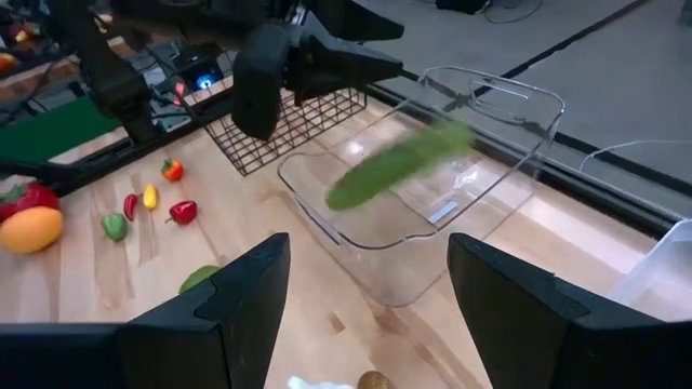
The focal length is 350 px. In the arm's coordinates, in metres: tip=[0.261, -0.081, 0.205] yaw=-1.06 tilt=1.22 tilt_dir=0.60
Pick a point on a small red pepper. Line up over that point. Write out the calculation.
Small red pepper: pixel (184, 211)
Going straight down, the gripper lands: below the image
Gap right in the image ≈ -0.280 m
Gap up in the image ≈ 0.267 m
Image right, in the arm's axes = (cos(yaw), sin(yaw)) = (cos(-1.06), sin(-1.06)) = (0.489, -0.872)
Image up, in the arm's axes = (-sin(yaw), cos(yaw)) = (0.872, 0.489)
Move = gap right · image right + gap up · image up = -0.280 · (0.489, -0.872) + 0.267 · (0.872, 0.489) = (0.096, 0.375) m
New position = tip + move = (0.261, -0.081) + (0.096, 0.375) = (0.357, 0.294) m
Distance to move = √(0.096² + 0.375²) = 0.387 m
Lined up already (within 0.02 m)? 0.387 ≥ 0.02, so no
